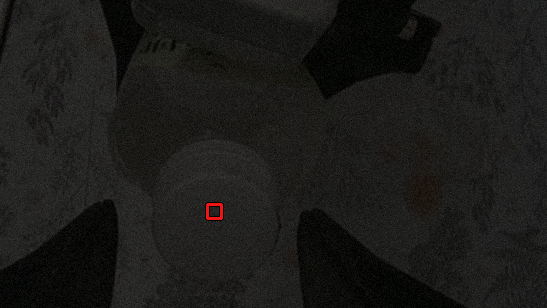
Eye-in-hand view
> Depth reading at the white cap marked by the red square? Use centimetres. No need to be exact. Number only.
14
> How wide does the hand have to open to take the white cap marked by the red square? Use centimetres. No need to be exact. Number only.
3
